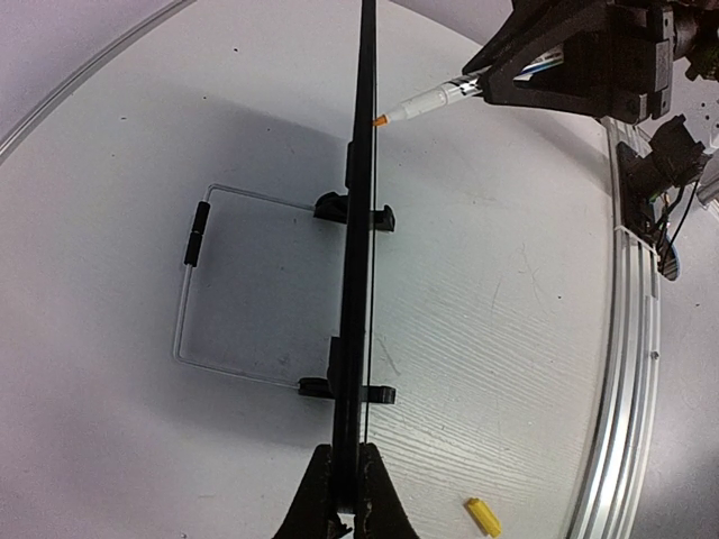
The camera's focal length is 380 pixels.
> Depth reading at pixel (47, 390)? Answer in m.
0.23
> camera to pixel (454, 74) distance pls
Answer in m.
0.50
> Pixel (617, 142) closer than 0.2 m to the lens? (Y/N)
N
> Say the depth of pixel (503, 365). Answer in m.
0.33
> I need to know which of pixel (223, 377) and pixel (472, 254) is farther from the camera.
pixel (472, 254)
